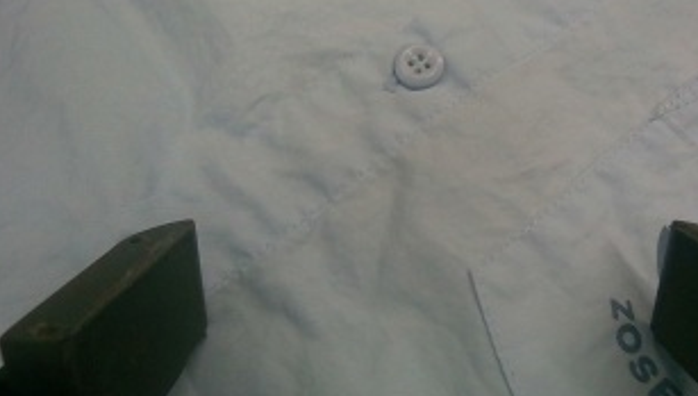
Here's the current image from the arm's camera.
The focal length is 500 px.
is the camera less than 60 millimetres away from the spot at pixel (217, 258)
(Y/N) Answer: N
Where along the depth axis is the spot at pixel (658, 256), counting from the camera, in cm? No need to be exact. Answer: 11 centimetres
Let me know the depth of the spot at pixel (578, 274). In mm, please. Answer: 111 millimetres
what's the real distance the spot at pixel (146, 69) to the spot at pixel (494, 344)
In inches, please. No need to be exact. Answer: 5 inches
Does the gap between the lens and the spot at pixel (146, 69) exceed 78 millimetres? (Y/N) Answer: Y
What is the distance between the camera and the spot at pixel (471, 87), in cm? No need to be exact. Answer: 14 centimetres
